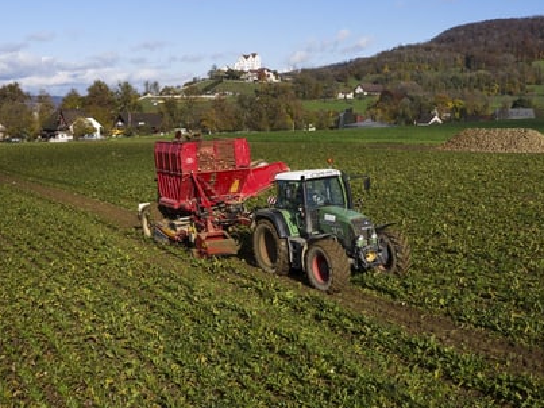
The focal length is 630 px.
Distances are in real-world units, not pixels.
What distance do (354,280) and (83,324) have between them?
17.3 ft

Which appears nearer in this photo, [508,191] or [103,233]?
[103,233]

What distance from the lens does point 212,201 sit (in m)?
17.6

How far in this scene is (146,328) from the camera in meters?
10.8

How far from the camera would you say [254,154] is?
182 ft

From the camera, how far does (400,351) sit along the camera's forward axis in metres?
9.29

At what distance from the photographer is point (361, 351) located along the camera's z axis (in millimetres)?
9296

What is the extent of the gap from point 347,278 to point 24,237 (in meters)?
11.6

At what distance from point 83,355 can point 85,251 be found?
7.58 meters

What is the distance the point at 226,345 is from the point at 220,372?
3.26 feet

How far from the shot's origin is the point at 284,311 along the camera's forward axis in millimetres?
11360

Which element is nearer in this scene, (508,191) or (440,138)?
(508,191)

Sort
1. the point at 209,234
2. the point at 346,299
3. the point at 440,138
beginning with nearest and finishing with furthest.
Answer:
the point at 346,299 → the point at 209,234 → the point at 440,138

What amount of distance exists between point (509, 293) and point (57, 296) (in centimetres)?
879

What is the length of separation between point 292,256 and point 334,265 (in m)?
1.82

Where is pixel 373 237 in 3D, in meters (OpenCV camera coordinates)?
(2.01, 0.66, 12.50)

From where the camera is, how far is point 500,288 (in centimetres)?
1202

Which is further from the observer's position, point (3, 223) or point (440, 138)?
point (440, 138)

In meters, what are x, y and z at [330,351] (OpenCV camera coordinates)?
(0.86, 2.17, 9.28)

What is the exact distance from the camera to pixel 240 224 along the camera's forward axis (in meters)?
17.0

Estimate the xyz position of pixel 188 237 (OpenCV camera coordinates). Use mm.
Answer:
(-2225, 887, 17229)

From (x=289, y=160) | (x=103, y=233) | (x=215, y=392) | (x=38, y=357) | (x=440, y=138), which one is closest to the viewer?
(x=215, y=392)

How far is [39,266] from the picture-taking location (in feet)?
51.3
